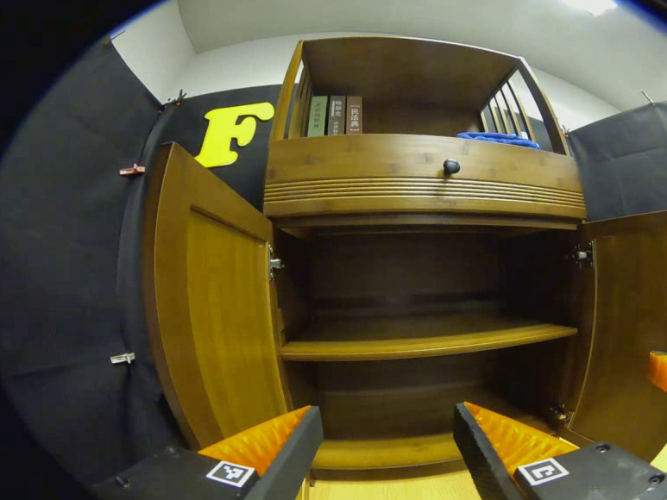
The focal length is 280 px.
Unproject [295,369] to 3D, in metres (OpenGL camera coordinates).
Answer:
(-0.078, -0.246, -0.463)

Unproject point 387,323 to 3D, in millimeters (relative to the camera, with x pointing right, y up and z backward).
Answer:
(117, -185, -579)

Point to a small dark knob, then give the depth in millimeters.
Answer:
(449,167), 367 millimeters

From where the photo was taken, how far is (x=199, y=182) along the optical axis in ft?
0.579

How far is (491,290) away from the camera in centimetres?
69.5

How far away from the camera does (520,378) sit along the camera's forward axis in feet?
1.671

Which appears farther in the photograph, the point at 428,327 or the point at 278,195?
the point at 428,327

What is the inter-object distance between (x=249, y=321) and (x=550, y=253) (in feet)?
1.844

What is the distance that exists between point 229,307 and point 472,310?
63.6cm

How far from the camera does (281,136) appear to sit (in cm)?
45.9

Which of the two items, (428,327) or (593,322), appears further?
(428,327)

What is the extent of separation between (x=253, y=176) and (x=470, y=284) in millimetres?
778

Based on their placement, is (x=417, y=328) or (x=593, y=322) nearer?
(x=593, y=322)

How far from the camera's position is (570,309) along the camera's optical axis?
356mm

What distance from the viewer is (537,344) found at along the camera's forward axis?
463 mm

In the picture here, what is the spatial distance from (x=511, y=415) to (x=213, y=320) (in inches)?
26.44

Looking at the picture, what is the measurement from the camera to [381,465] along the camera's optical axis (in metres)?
0.364

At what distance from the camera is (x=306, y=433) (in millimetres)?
110
